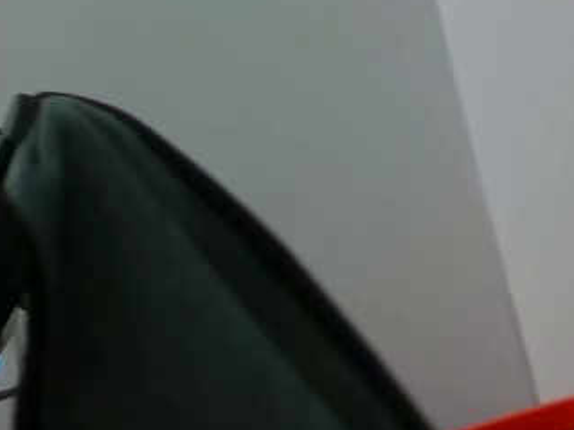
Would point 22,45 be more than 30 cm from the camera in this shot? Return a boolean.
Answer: True
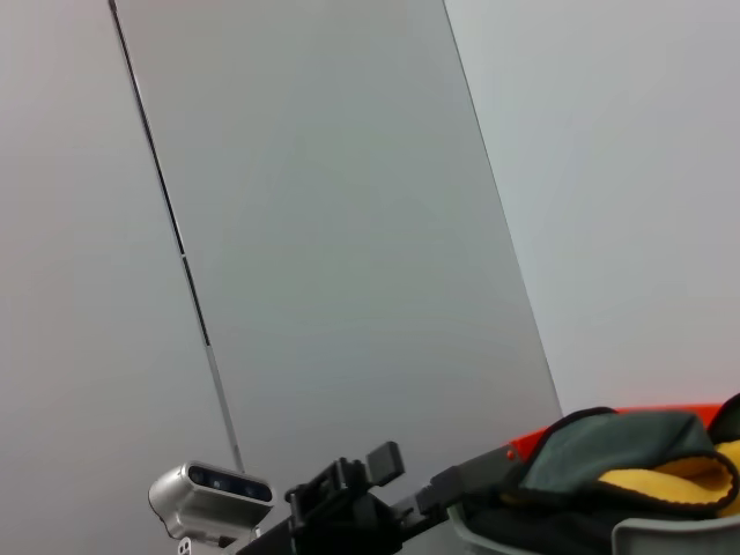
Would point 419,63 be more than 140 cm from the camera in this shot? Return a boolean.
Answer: False
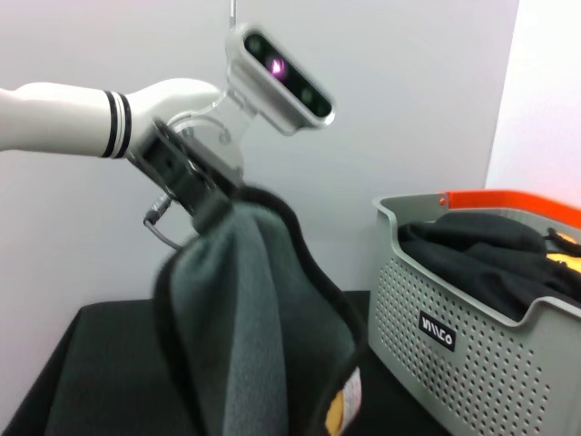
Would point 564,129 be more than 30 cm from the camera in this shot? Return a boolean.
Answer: True
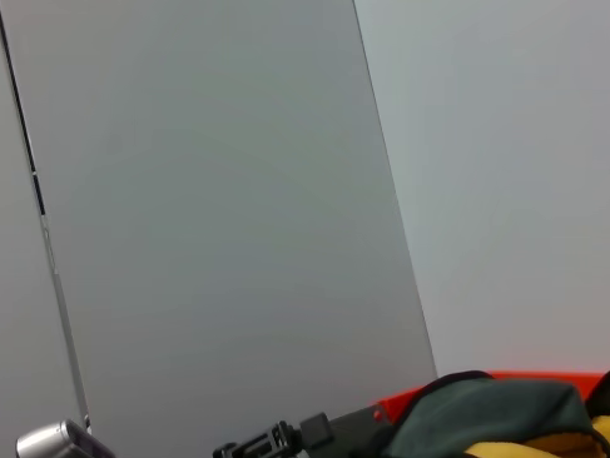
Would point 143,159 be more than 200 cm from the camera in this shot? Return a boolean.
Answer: False
